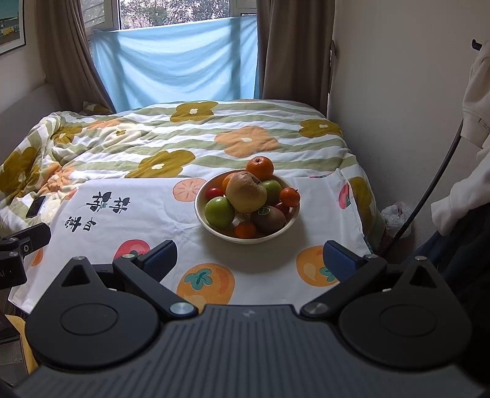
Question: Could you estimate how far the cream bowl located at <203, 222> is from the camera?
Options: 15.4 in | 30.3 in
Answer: 15.4 in

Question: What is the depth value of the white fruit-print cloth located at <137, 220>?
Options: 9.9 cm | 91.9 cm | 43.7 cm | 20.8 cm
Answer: 43.7 cm

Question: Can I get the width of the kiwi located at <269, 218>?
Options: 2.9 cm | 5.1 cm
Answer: 5.1 cm

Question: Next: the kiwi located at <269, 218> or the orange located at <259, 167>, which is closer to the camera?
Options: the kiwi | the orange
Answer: the kiwi

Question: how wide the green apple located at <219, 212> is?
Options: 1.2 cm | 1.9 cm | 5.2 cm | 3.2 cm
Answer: 5.2 cm

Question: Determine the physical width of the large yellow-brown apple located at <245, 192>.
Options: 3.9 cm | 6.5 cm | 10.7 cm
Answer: 6.5 cm

